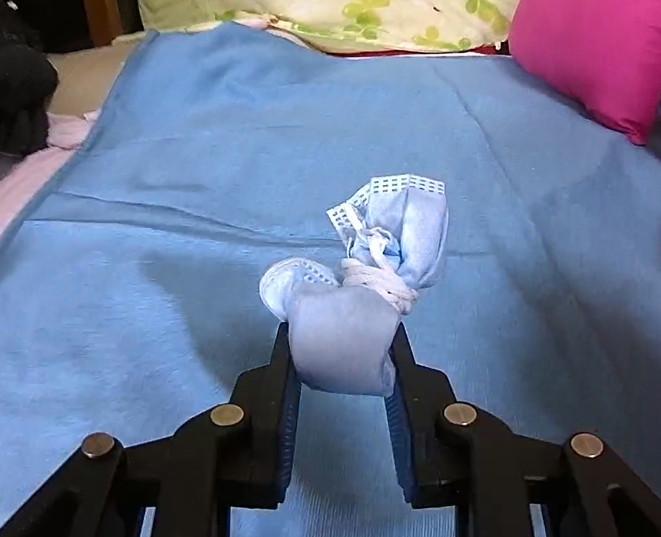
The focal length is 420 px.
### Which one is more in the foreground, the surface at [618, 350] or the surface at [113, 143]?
surface at [618, 350]

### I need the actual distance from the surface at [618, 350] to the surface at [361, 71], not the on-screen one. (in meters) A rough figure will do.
0.54

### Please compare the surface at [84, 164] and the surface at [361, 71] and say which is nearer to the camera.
surface at [84, 164]

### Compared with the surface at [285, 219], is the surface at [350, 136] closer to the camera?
no

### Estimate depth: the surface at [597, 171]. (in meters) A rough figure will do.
0.35

